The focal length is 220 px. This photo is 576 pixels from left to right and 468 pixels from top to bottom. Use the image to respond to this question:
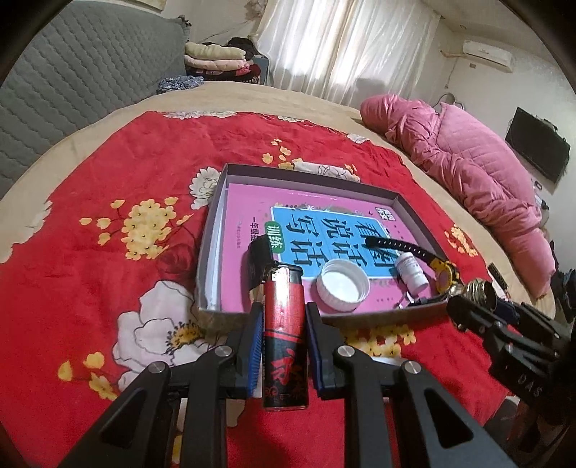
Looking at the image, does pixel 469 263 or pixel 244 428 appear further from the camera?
pixel 469 263

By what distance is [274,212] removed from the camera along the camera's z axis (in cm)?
27.5

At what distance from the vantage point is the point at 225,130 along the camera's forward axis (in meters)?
0.430

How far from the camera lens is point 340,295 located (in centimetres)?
20.2

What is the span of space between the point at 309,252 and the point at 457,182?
744 mm

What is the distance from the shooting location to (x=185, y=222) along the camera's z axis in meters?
0.224

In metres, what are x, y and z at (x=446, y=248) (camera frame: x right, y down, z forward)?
(0.301, -0.006, 0.332)

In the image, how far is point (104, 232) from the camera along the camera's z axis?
0.598 feet

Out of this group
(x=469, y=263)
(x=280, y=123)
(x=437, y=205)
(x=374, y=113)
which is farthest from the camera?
(x=374, y=113)

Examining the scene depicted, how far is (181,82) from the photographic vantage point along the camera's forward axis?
89.9 cm

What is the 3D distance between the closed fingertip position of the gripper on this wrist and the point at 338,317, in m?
0.049

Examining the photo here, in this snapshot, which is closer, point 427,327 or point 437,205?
point 427,327

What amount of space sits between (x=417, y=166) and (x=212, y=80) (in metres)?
1.593

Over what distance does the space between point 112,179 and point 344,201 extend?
14.26 inches

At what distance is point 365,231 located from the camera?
291 mm

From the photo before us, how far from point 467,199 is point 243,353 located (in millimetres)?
859

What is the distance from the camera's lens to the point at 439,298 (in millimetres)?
199

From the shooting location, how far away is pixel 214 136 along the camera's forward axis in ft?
1.335

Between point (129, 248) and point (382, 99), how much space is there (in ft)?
3.978

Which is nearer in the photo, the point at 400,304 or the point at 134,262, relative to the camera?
the point at 134,262

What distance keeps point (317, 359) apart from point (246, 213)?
0.212 m

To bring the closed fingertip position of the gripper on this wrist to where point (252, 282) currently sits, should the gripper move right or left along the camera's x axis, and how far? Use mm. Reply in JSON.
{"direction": "left", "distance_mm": 26}

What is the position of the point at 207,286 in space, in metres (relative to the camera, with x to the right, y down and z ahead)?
(-0.062, 0.028, 0.166)

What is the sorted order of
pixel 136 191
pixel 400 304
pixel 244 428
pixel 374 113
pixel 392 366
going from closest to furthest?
pixel 392 366 < pixel 244 428 < pixel 400 304 < pixel 136 191 < pixel 374 113

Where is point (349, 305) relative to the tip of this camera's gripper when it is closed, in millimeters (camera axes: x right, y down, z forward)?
(56, 12, 54)

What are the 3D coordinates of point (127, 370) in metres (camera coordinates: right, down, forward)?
(-0.100, 0.076, 0.099)

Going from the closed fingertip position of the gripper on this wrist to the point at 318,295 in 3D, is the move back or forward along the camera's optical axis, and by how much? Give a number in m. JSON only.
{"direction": "forward", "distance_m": 0.072}
